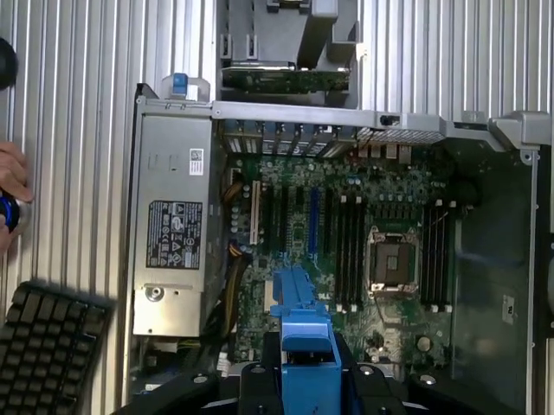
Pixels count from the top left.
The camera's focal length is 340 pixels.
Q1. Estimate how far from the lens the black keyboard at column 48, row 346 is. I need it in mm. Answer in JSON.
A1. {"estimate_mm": 436}

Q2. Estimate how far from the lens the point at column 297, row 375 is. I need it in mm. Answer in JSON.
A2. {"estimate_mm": 100}

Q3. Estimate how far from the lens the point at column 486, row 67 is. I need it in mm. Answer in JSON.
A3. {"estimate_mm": 515}

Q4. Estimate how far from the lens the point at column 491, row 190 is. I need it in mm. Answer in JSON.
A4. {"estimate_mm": 416}

